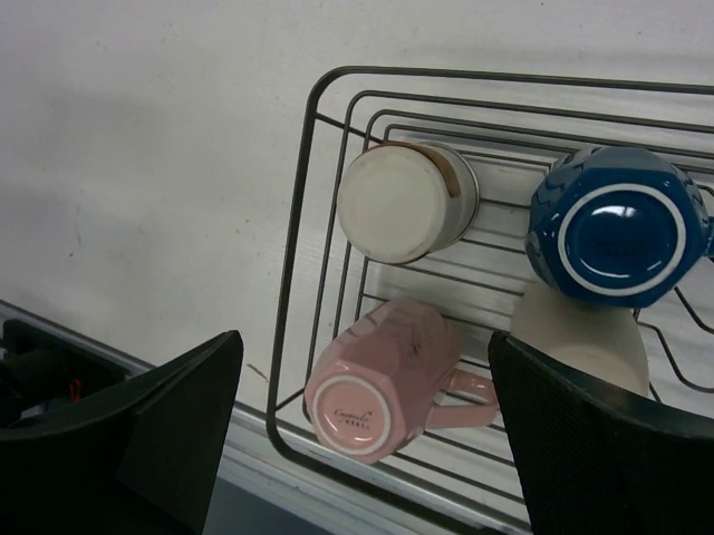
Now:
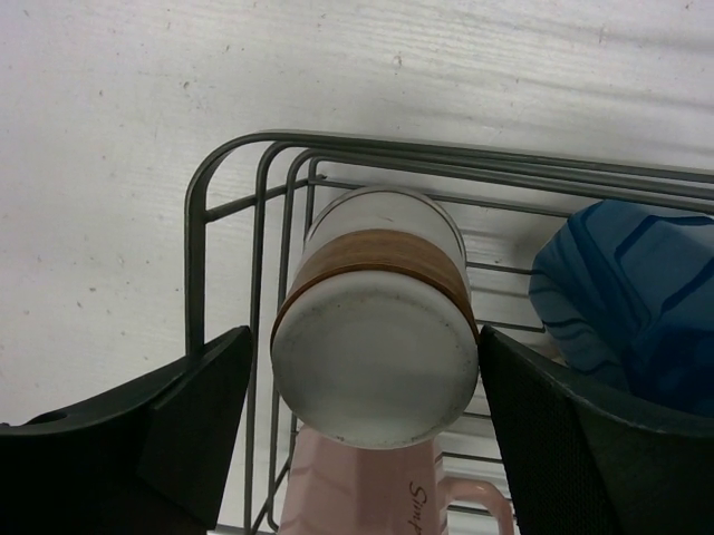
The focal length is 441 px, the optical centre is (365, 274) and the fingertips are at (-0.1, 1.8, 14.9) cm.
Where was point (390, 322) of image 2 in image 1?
[396, 170]
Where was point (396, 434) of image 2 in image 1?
[398, 246]
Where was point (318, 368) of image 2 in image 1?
[357, 201]
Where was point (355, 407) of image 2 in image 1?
[375, 227]
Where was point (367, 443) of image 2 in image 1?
[383, 255]
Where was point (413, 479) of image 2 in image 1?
[423, 333]
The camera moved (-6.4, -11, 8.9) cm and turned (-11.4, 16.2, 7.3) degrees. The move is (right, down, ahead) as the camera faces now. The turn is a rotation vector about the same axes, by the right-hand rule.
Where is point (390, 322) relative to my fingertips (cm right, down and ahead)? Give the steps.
In image 1: (396, 170)
Lens distortion: small
Without the rotation = (396, 170) rotated by (11.4, -16.2, -7.3) degrees = (246, 72)
Parallax in y = 72 - 322 = -250 px
Pixels from centre = 72 - 274 = -202 px
Depth = (focal length * move down - pixels from centre * move ahead) / parallax = (441 * (-11) - (-202) * 8.9) / (-250) = (-4851 - (-1797.8)) / (-250) = -3053.2 / (-250) = 12.2 cm
Right of the camera = (x - centre x) * depth / focal length = (390 - 365) * 12.2 / 441 = 0.7 cm
Down from the camera = (y - centre y) * depth / focal length = (322 - 274) * 12.2 / 441 = 1.3 cm
From the fingertips = (right, down, depth) - fingertips = (0.7, 1.3, 12.2) - (-0.1, 1.8, 14.9) = (0.8, -0.5, -2.7) cm
Between the fingers? no
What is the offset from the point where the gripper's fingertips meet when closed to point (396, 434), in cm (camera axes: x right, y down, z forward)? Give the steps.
In image 1: (398, 246)
Lens distortion: small
Without the rotation = (398, 246) rotated by (11.4, -16.2, -7.3) degrees = (261, 158)
Parallax in y = 158 - 434 = -276 px
Pixels from centre = 158 - 274 = -116 px
Depth = (focal length * move down - pixels from centre * move ahead) / parallax = (441 * (-11) - (-116) * 8.9) / (-276) = (-4851 - (-1032.4)) / (-276) = -3818.6 / (-276) = 13.8 cm
Right of the camera = (x - centre x) * depth / focal length = (396 - 365) * 13.8 / 441 = 1.0 cm
Down from the camera = (y - centre y) * depth / focal length = (434 - 274) * 13.8 / 441 = 5.0 cm
From the fingertips = (right, down, depth) - fingertips = (1.0, 5.0, 13.8) - (-0.1, 1.8, 14.9) = (1.1, 3.2, -1.1) cm
Between the fingers? maybe
